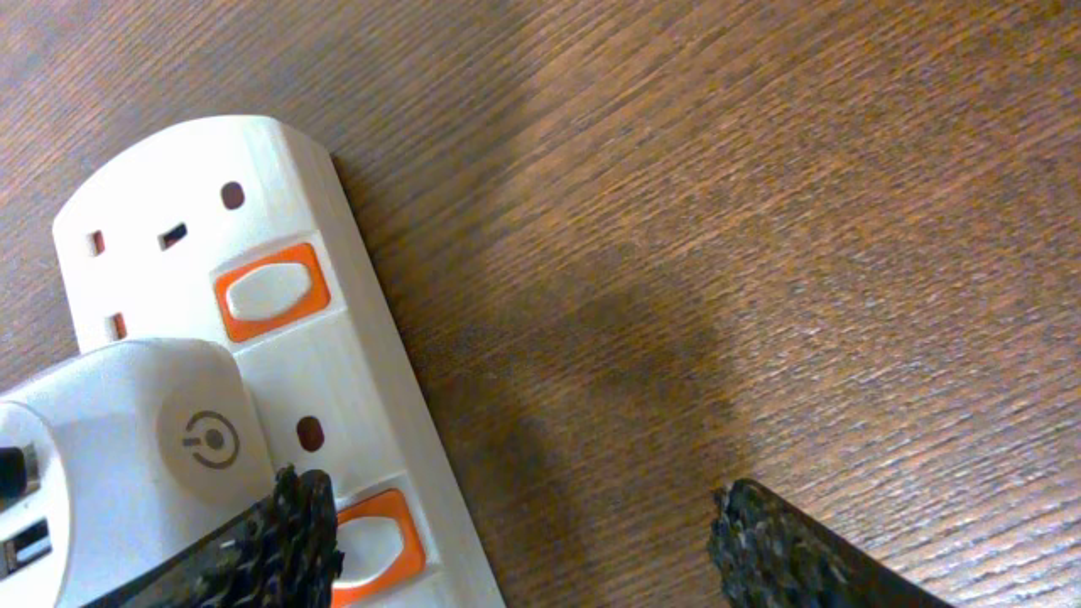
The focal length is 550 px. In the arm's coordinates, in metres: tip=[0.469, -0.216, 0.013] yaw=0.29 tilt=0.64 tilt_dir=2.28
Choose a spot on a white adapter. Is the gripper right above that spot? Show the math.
White adapter: pixel (137, 441)
Spot straight below the gripper: (565, 482)
Gap right in the image ~ -0.050 m
Gap up in the image ~ 0.012 m
Image right, in the arm's axes = (cos(yaw), sin(yaw)) = (cos(0.29), sin(0.29)) = (0.958, 0.286)
Image up, in the arm's axes = (-sin(yaw), cos(yaw)) = (-0.286, 0.958)
Move = gap right * image right + gap up * image up = -0.050 * (0.958, 0.286) + 0.012 * (-0.286, 0.958) = (-0.051, -0.003) m
Target = tip + move = (0.469, -0.216) + (-0.051, -0.003) = (0.418, -0.219) m
Length of the move = sqrt((-0.051)**2 + (-0.003)**2) = 0.051 m
Lined up (within 0.02 m)? 0.051 >= 0.02, so no
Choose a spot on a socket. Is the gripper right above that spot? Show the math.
Socket: pixel (338, 338)
Spot straight below the gripper: (565, 482)
Gap right in the image ~ -0.040 m
Gap up in the image ~ 0.030 m
Image right, in the arm's axes = (cos(yaw), sin(yaw)) = (cos(0.29), sin(0.29)) = (0.958, 0.286)
Image up, in the arm's axes = (-sin(yaw), cos(yaw)) = (-0.286, 0.958)
Move = gap right * image right + gap up * image up = -0.040 * (0.958, 0.286) + 0.030 * (-0.286, 0.958) = (-0.047, 0.017) m
Target = tip + move = (0.469, -0.216) + (-0.047, 0.017) = (0.422, -0.199) m
Length of the move = sqrt((-0.047)**2 + 0.017**2) = 0.050 m
Lined up (within 0.02 m)? 0.050 >= 0.02, so no
